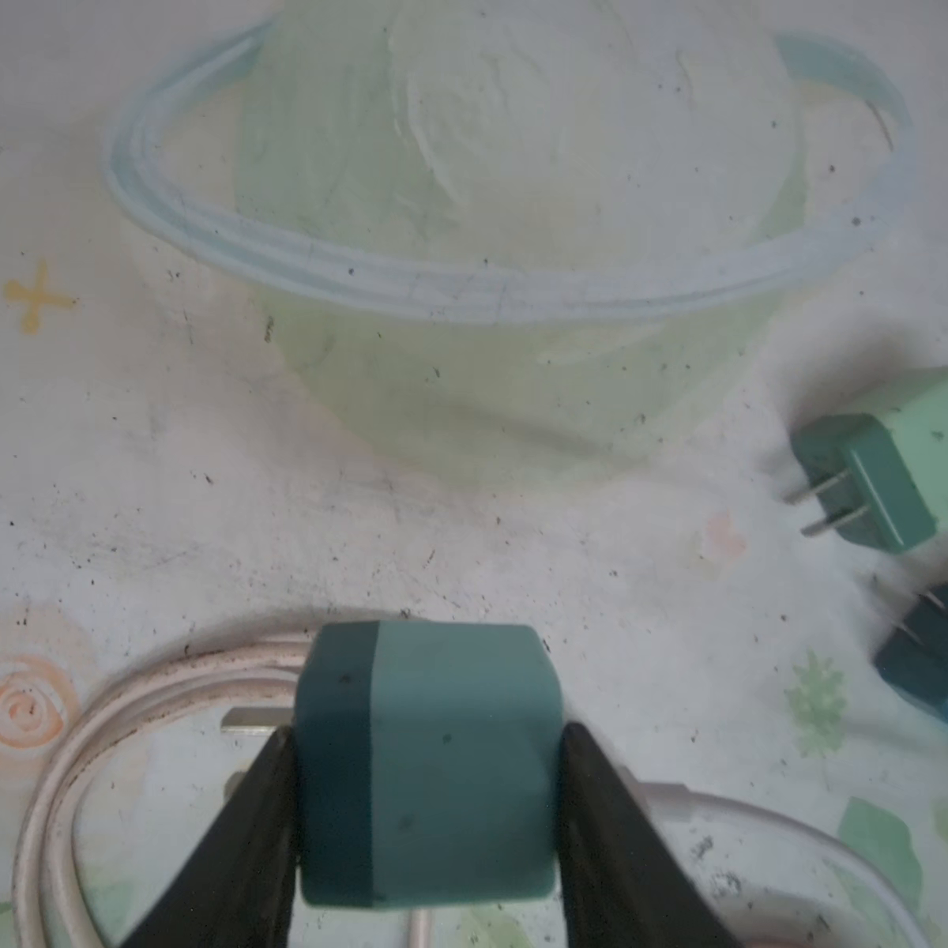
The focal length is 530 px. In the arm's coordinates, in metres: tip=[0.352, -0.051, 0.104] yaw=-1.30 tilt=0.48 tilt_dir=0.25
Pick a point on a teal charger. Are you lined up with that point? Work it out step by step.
Teal charger: pixel (453, 705)
Going straight down, the gripper lands at: (426, 765)
Gap right in the image ≈ 0.004 m
Gap up in the image ≈ 0.014 m
Image right, in the arm's axes = (cos(yaw), sin(yaw)) = (cos(-1.30), sin(-1.30)) = (0.267, -0.964)
Image up, in the arm's axes = (-sin(yaw), cos(yaw)) = (0.964, 0.267)
Move = gap right × image right + gap up × image up = 0.004 × (0.267, -0.964) + 0.014 × (0.964, 0.267) = (0.015, 0.000) m
New position = tip + move = (0.352, -0.051) + (0.015, 0.000) = (0.367, -0.051) m
Length of the move = √(0.015² + 0.000²) = 0.015 m
Lined up (within 0.02 m)? 0.015 < 0.02, so yes
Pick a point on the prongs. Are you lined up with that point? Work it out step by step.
Prongs: pixel (252, 721)
Going straight down, the gripper lands at: (426, 765)
Gap right in the image ≈ -0.059 m
Gap up in the image ≈ -0.033 m, ignoring height (the point only appears above the landing spot because of the viewpoint)
Image right, in the arm's axes = (cos(yaw), sin(yaw)) = (cos(-1.30), sin(-1.30)) = (0.267, -0.964)
Image up, in the arm's axes = (-sin(yaw), cos(yaw)) = (0.964, 0.267)
Move = gap right × image right + gap up × image up = -0.059 × (0.267, -0.964) + (-0.033) × (0.964, 0.267) = (-0.048, 0.048) m
New position = tip + move = (0.352, -0.051) + (-0.048, 0.048) = (0.304, -0.003) m
Length of the move = √((-0.048)² + 0.048²) = 0.068 m
Lined up (within 0.02 m)? 0.068 ≥ 0.02, so no
